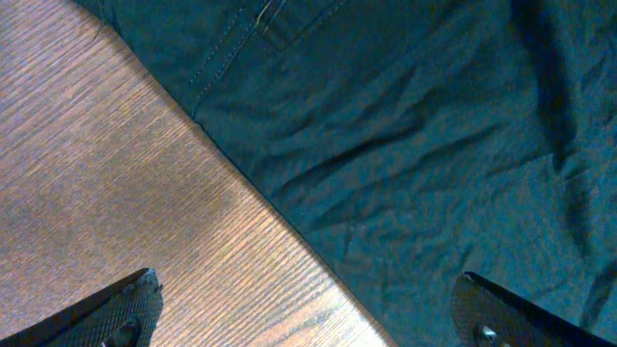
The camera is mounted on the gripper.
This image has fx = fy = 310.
[request] Is the arm lined up on the large dark navy garment at (435, 145), give or take 50 millimetres?
A. Yes B. No
[reply] B.
[request] In gripper-forward terms, how far away is the large dark navy garment at (435, 145) from the tips?
A. 84 millimetres B. 125 millimetres
[reply] B.
